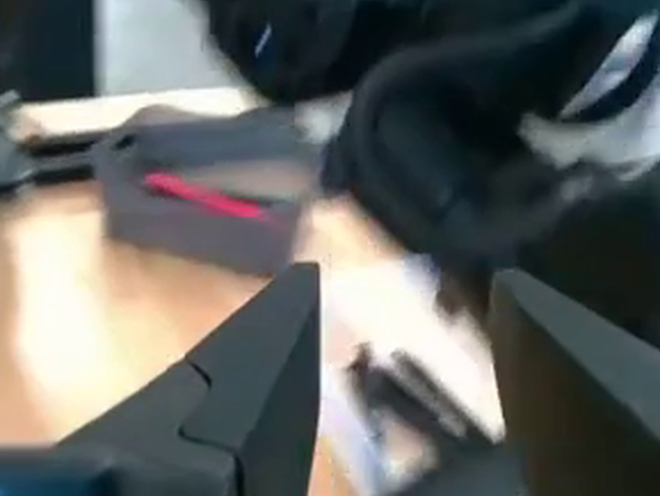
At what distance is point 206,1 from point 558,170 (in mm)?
154

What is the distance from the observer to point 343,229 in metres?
0.74

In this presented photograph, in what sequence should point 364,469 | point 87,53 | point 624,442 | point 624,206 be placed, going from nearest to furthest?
point 624,442, point 624,206, point 364,469, point 87,53

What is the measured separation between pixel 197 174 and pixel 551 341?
2.405 feet

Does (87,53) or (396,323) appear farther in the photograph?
(87,53)

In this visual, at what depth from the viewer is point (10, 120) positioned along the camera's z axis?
29.18 inches

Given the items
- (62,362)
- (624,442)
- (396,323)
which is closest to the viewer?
(624,442)

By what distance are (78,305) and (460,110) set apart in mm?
448

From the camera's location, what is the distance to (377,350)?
0.59 m

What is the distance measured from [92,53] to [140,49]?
2.872 feet

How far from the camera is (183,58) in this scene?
335.9cm

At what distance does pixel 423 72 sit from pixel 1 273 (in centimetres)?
50.2

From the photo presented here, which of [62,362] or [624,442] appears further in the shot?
[62,362]

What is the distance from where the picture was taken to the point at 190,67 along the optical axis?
128.41 inches

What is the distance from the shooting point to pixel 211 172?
80.1 centimetres

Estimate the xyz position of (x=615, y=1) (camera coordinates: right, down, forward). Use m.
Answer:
(0.075, -0.065, 0.189)

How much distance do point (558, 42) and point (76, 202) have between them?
0.60m

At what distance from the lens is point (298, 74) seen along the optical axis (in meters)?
0.26

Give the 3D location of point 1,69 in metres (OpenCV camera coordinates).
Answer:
(-0.279, -0.151, 0.617)

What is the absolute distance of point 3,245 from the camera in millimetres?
648

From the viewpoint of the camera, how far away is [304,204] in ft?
2.15

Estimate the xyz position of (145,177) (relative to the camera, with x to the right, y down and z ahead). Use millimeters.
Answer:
(-189, -73, 753)

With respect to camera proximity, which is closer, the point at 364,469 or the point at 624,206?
the point at 624,206
